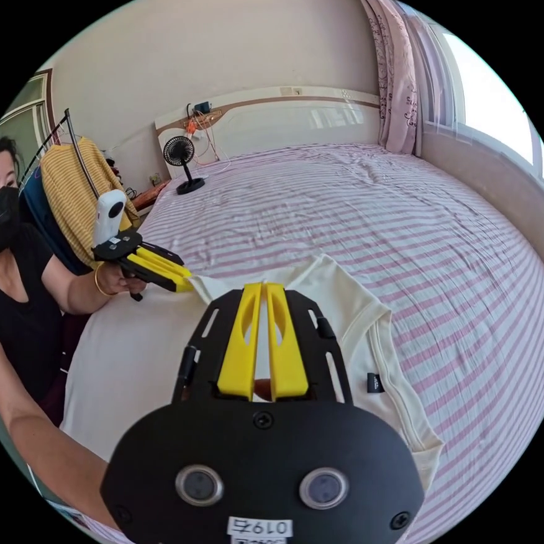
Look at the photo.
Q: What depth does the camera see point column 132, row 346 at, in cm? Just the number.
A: 28.9
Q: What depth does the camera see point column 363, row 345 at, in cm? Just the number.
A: 23.4
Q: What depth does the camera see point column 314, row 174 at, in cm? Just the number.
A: 86.9
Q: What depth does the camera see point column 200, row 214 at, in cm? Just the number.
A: 71.2
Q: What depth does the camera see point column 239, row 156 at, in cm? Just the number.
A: 141.3
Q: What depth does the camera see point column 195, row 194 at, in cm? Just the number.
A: 94.4
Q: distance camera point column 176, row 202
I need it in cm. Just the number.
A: 92.0
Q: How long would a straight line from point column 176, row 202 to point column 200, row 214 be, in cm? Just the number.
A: 37.9
